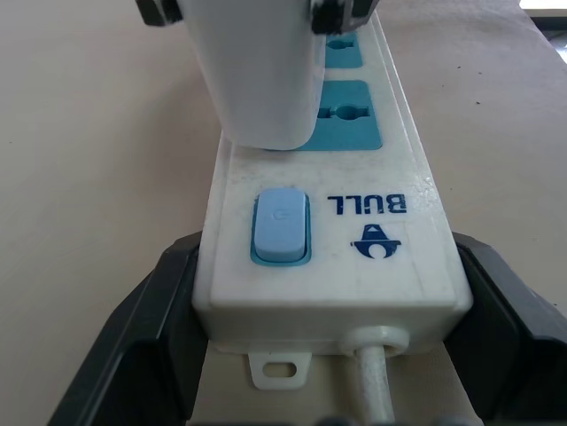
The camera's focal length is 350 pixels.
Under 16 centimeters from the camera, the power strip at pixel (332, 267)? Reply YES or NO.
YES
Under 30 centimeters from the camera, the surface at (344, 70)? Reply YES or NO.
YES
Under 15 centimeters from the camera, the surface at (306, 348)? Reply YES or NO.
YES
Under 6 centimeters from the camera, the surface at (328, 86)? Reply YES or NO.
NO
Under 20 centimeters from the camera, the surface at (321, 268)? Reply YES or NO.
YES
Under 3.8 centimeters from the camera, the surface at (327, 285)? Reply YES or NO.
NO
